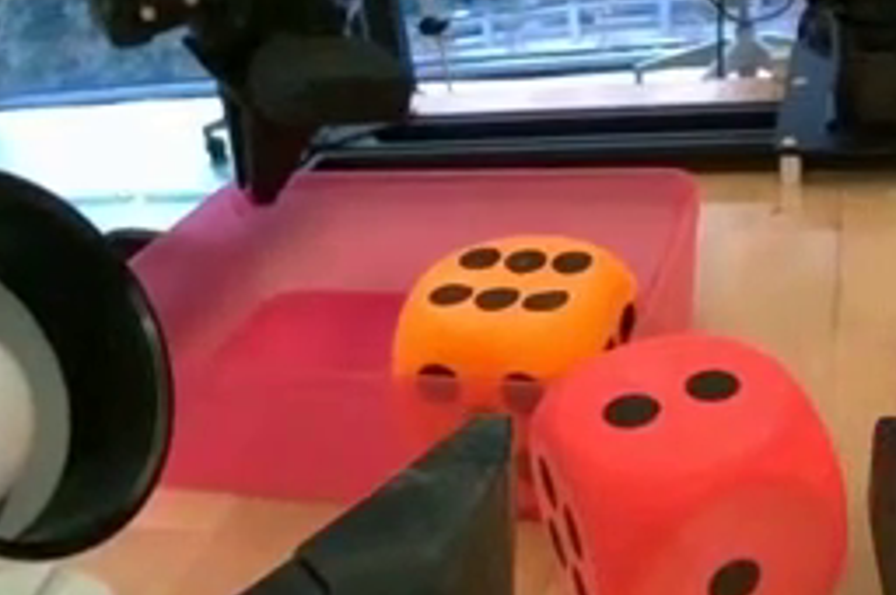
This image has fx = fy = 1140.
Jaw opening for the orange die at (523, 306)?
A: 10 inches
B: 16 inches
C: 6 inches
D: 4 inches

D

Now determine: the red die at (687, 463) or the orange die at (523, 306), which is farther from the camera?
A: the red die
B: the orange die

B

